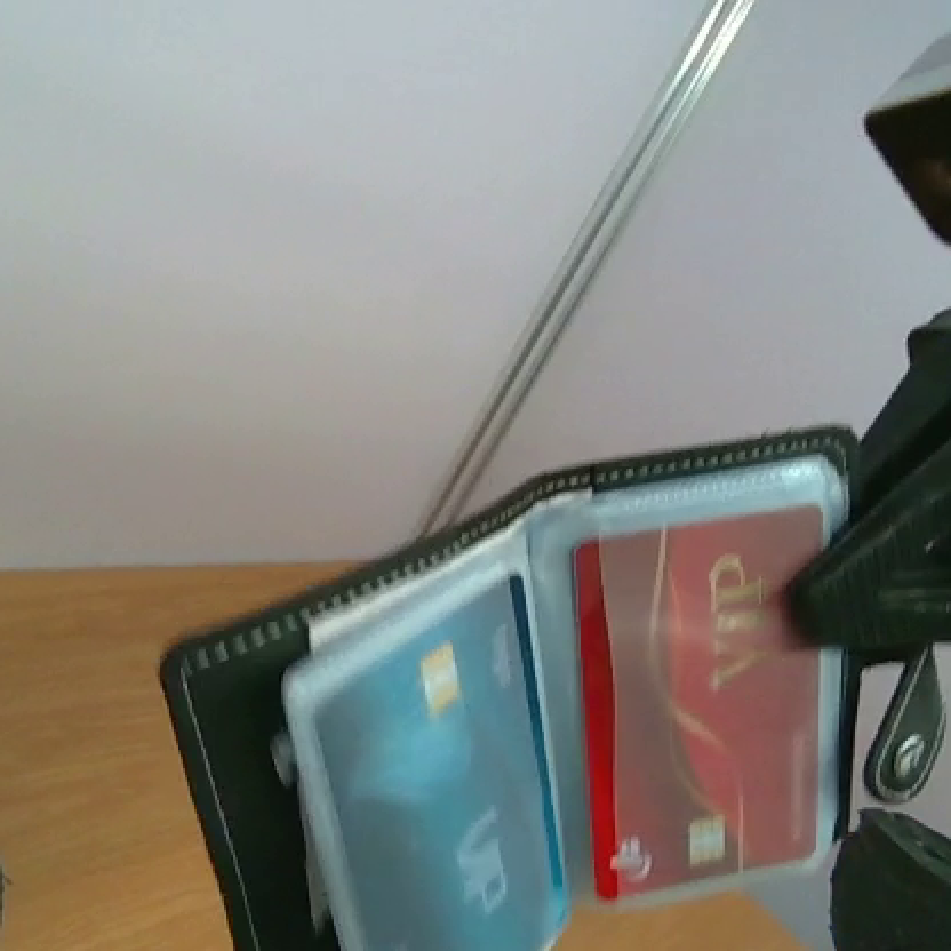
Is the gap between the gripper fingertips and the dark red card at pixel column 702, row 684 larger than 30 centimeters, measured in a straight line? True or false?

false

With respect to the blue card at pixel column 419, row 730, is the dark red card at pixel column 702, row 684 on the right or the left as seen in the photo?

right

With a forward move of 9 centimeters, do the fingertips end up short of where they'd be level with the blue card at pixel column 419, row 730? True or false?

false

